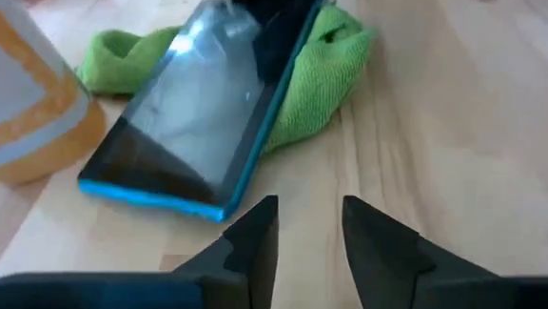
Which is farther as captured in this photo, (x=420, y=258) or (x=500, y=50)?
(x=500, y=50)

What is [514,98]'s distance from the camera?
0.709 ft

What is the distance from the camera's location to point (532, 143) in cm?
18.9

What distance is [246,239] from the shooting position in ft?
0.235

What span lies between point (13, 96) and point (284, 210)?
164 mm

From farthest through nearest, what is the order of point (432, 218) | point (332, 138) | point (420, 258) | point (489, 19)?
1. point (489, 19)
2. point (332, 138)
3. point (432, 218)
4. point (420, 258)

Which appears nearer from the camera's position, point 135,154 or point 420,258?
point 420,258

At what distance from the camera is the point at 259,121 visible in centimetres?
17.9

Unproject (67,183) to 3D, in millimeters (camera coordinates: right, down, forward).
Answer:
(-145, 20, 219)

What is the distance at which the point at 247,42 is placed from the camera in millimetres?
219

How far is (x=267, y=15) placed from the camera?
23.2 centimetres

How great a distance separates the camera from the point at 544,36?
9.90 inches

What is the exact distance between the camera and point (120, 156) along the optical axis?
0.188 meters

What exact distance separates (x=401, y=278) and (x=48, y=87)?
0.713 ft

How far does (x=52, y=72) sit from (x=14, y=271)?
0.119 meters

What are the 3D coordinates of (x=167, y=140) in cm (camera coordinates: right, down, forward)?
(-6.4, -0.8, 18.7)

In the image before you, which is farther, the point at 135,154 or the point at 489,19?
the point at 489,19

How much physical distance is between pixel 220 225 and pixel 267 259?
4.20 inches

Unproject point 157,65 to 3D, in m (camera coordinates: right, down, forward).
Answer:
(-0.086, -0.066, 0.229)

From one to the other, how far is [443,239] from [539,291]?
13.8 centimetres

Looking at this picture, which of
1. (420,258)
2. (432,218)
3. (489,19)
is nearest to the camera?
(420,258)

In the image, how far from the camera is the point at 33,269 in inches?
7.00

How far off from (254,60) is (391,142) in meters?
0.108
